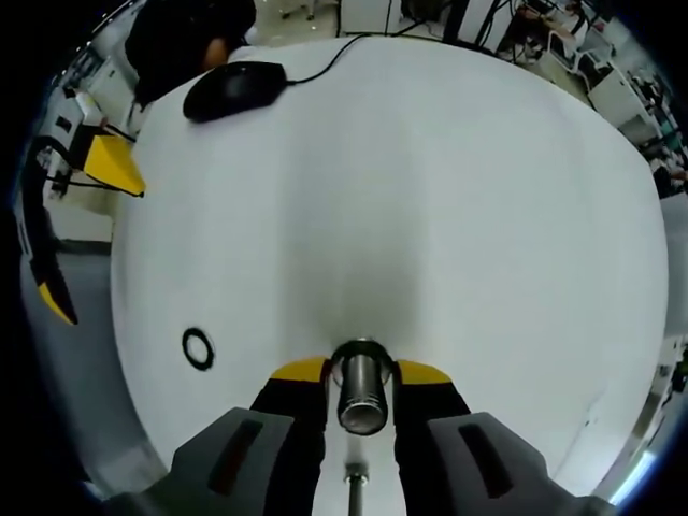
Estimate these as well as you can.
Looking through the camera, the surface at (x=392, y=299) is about 13.8 centimeters away.
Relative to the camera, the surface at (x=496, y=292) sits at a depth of 13.5 centimeters.
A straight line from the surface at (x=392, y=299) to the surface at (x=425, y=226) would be 5.1 centimeters long.
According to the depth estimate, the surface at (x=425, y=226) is 14.0 centimeters from the camera.
